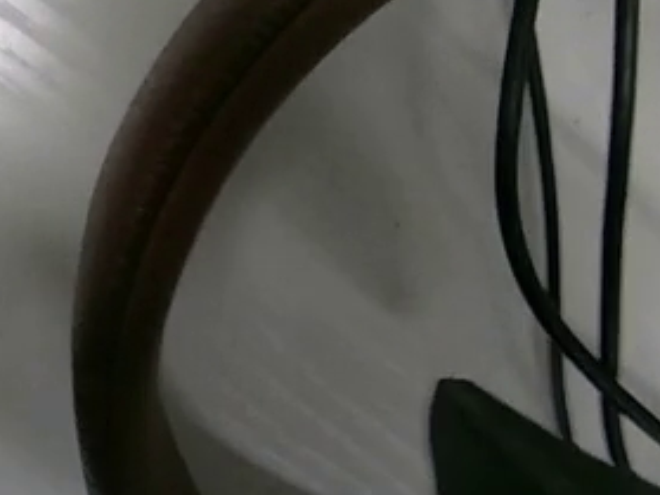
- What depth does the camera see the brown headband located at 138,422 at in mm?
- 120 mm.
- From where the camera stands, is the spot at 443,489 or the spot at 606,432 closer?
- The spot at 443,489.
- depth of the spot at 618,273
Use mm.
- 170 mm.
- what is distance of the spot at 124,188 to the camera
Use mm.
- 111 mm.
